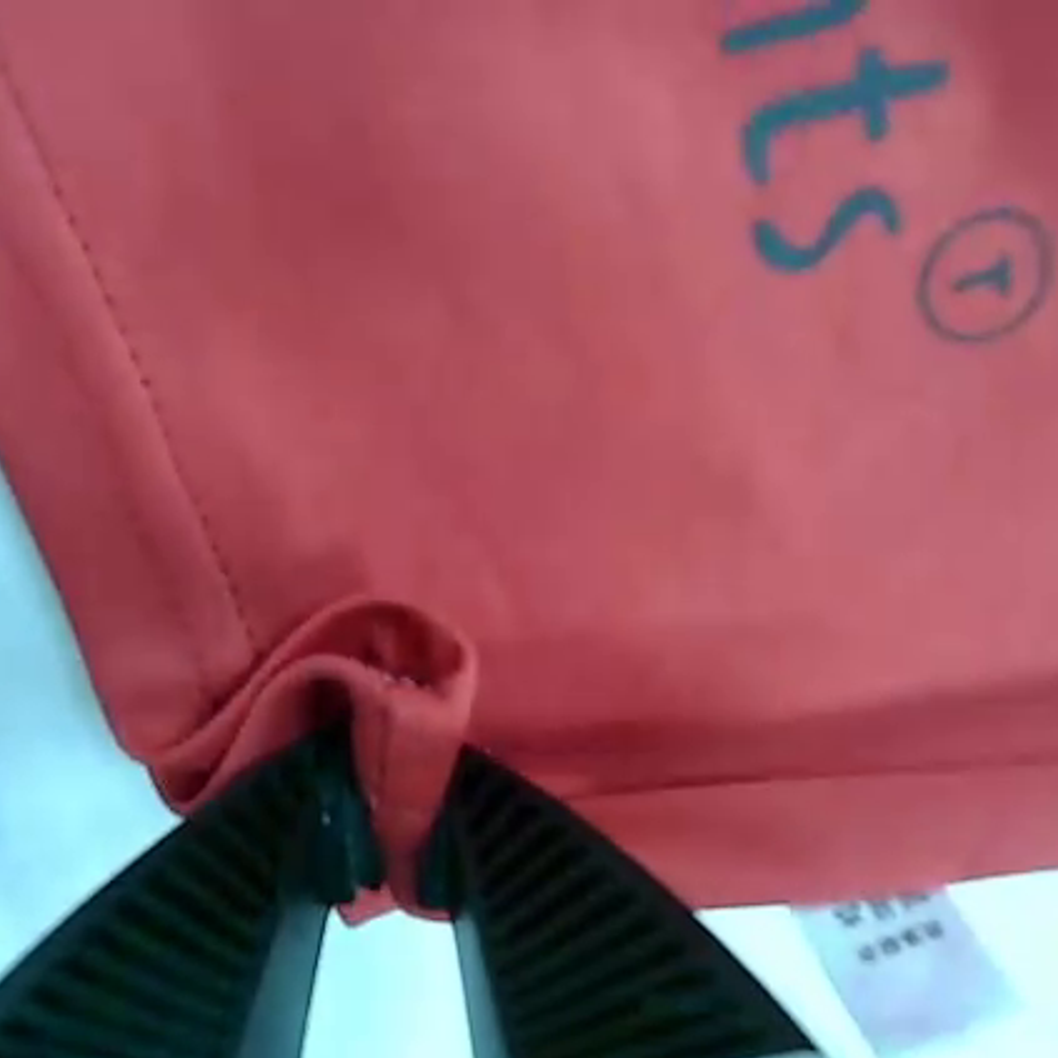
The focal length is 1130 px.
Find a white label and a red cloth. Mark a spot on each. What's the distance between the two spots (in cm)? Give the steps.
White label: at (909, 964), depth ≈ 15.6 cm
Red cloth: at (704, 406), depth ≈ 12.6 cm
Difference across the image ≈ 7.9 cm
Depth difference = 15.6 - 12.6 = 3.0 cm
Distance = √(difference across the image² + depth difference²) = √(7.9² + 3.0²) = 8.5 cm
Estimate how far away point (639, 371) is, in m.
0.124
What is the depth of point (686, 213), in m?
0.118
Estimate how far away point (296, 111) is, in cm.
11.3
